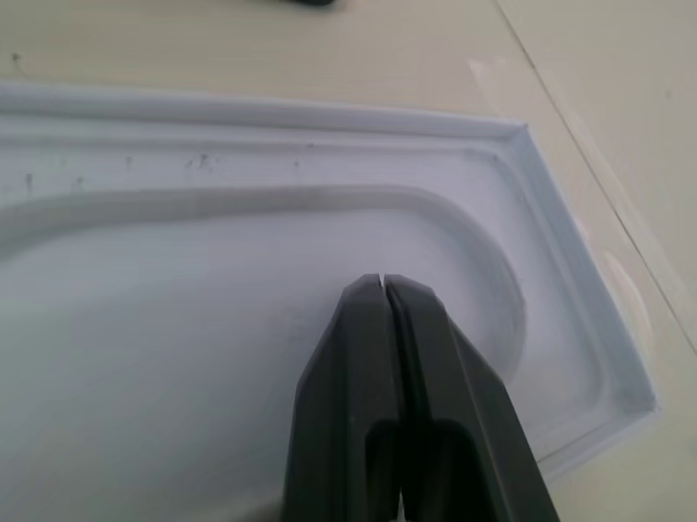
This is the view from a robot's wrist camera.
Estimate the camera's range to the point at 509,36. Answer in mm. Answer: 199 mm.
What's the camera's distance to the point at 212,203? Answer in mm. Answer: 95 mm.
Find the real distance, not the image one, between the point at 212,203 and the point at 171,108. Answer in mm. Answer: 23 mm.
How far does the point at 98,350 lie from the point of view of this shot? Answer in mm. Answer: 79 mm.
